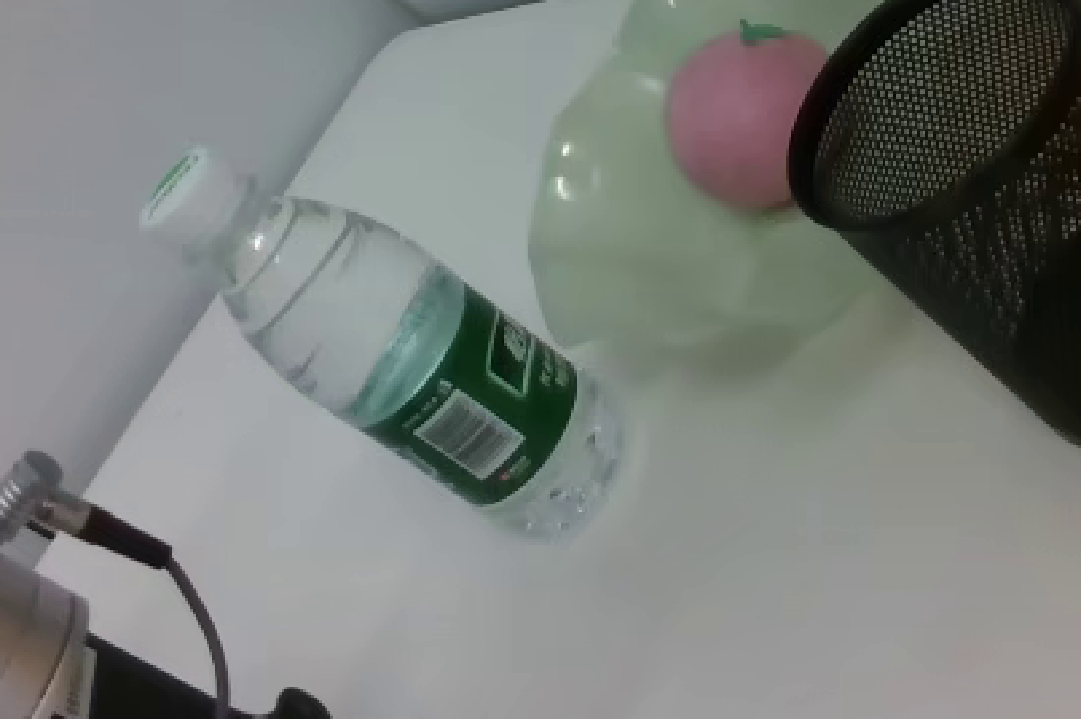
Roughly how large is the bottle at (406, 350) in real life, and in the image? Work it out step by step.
True span ≈ 18.1 cm
Opposite edges: (158, 185), (606, 484)
Span in the image = √((606 - 158)² + (484 - 185)²) = 539 px
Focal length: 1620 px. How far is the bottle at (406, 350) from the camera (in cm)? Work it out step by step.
Distance from the camera = focal length · true span / span in the image = 1620 · 18.1 / 539 = 54.4 cm
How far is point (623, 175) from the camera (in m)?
0.612
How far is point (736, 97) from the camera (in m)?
0.551
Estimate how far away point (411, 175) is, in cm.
85.1
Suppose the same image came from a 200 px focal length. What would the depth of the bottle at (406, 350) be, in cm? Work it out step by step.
Distance from the camera = focal length · true span / span in the image = 200 · 18.1 / 539 = 6.7 cm
